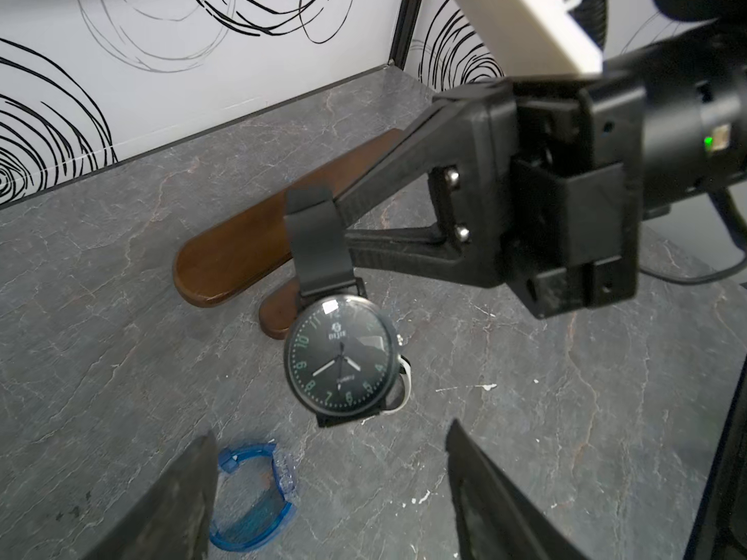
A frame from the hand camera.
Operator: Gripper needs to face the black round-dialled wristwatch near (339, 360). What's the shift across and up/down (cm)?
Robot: 0.3 centimetres right, 0.9 centimetres up
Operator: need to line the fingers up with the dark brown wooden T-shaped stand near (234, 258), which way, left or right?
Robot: left
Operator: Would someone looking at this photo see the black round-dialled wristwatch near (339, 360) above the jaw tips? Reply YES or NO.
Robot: YES
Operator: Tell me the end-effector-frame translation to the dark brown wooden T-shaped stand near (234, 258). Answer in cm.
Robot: 6.6 centimetres left, 2.1 centimetres down, 14.8 centimetres forward
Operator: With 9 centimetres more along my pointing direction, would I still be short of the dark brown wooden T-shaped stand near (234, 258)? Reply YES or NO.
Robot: YES
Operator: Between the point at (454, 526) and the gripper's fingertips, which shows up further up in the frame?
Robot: the gripper's fingertips
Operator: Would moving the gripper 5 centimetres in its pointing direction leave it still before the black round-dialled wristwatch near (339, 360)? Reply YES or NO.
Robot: NO
